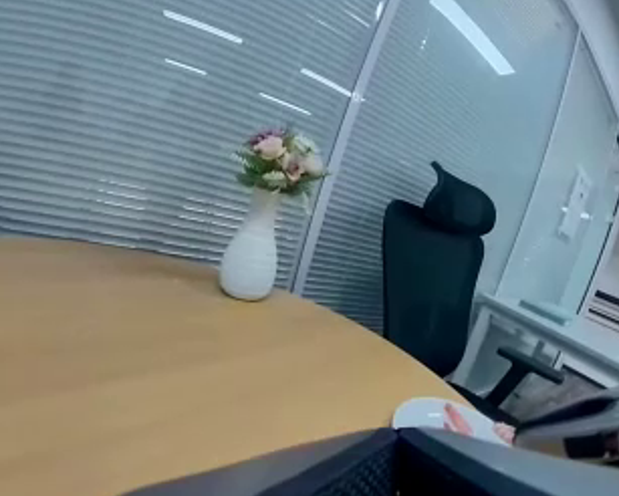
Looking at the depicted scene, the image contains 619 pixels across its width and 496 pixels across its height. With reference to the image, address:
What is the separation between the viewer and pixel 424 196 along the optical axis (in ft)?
3.11

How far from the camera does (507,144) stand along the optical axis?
3.458 feet

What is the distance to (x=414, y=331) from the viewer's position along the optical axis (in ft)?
2.60

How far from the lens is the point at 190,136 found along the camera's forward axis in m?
0.66

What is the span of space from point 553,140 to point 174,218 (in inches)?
65.42

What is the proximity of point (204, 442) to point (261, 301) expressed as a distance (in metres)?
0.35

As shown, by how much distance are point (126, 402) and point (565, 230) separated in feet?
7.20

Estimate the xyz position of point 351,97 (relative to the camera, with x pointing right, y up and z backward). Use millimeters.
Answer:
(99, 400, -765)

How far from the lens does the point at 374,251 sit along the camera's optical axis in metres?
0.93

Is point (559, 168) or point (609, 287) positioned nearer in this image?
point (559, 168)

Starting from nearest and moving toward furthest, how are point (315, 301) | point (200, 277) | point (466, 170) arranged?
point (200, 277) → point (315, 301) → point (466, 170)

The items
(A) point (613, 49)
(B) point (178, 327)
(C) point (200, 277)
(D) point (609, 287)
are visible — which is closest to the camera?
(B) point (178, 327)

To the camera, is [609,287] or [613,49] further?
[609,287]

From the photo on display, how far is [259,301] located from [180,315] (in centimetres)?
16.4

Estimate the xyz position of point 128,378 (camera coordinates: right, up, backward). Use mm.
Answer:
(-185, -124, -279)

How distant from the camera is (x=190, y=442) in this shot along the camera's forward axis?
0.735ft

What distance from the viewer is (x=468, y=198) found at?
31.79 inches

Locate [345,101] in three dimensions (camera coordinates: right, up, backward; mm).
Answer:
(83, 387, -766)

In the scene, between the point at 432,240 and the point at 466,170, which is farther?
the point at 466,170

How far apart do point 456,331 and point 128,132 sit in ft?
3.45

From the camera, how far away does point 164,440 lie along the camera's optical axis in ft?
0.72

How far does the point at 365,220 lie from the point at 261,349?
1.903ft

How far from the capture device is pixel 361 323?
3.262 ft
